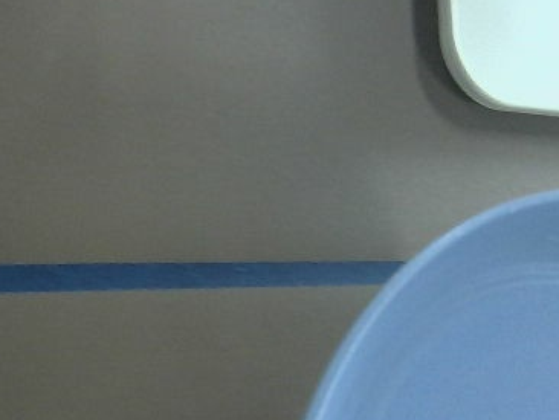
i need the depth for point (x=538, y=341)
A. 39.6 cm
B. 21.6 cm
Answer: B. 21.6 cm
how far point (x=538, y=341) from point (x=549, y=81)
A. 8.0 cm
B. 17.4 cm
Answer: B. 17.4 cm
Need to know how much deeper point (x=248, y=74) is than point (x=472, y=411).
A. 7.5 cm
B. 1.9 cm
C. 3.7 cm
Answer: A. 7.5 cm
